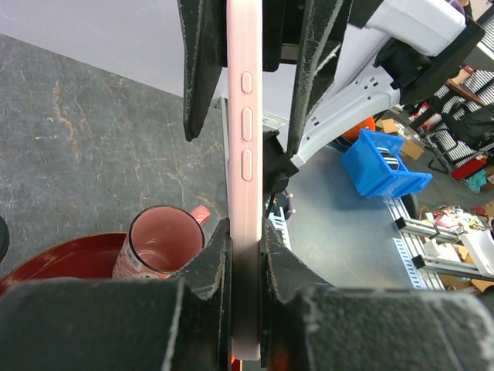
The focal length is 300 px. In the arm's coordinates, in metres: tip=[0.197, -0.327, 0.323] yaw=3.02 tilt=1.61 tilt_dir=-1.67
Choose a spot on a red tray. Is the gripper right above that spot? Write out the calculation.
Red tray: pixel (86, 258)
Where the gripper would land: (140, 360)
Error right in the image ≈ -0.098 m
Error up in the image ≈ 0.107 m
Image right, in the arm's axes = (cos(yaw), sin(yaw)) = (cos(3.02), sin(3.02)) = (-0.993, 0.121)
Image up, in the arm's axes = (-sin(yaw), cos(yaw)) = (-0.121, -0.993)
Move = error right * image right + error up * image up = -0.098 * (-0.993, 0.121) + 0.107 * (-0.121, -0.993) = (0.084, -0.118) m
New position = tip + move = (0.197, -0.327) + (0.084, -0.118) = (0.281, -0.445) m
Distance to move = sqrt(0.084^2 + (-0.118)^2) = 0.145 m
Lined up (within 0.02 m)? 0.145 >= 0.02, so no
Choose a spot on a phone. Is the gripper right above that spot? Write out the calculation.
Phone: pixel (244, 13)
Where the gripper would land: (140, 360)
Error right in the image ≈ -0.037 m, ignoring height (the point only appears right of the landing spot because of the viewpoint)
Error up in the image ≈ 0.025 m
Image right, in the arm's axes = (cos(yaw), sin(yaw)) = (cos(3.02), sin(3.02)) = (-0.993, 0.121)
Image up, in the arm's axes = (-sin(yaw), cos(yaw)) = (-0.121, -0.993)
Move = error right * image right + error up * image up = -0.037 * (-0.993, 0.121) + 0.025 * (-0.121, -0.993) = (0.034, -0.029) m
New position = tip + move = (0.197, -0.327) + (0.034, -0.029) = (0.231, -0.356) m
Distance to move = sqrt(0.034^2 + (-0.029)^2) = 0.045 m
Lined up (within 0.02 m)? 0.045 >= 0.02, so no
